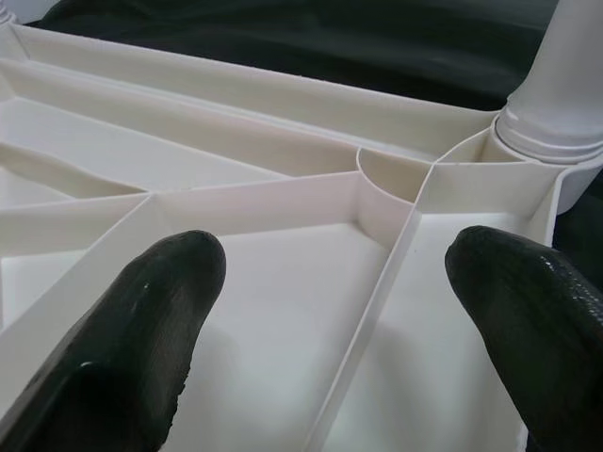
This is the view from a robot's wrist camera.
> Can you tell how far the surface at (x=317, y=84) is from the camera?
Somewhere near 9.0in.
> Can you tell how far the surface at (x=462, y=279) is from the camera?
Somewhere near 3.7in.
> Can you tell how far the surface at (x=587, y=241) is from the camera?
Somewhere near 7.0in.
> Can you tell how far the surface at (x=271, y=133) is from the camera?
Somewhere near 8.5in.
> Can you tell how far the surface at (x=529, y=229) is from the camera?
Somewhere near 7.2in.
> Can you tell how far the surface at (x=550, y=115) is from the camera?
Somewhere near 6.9in.
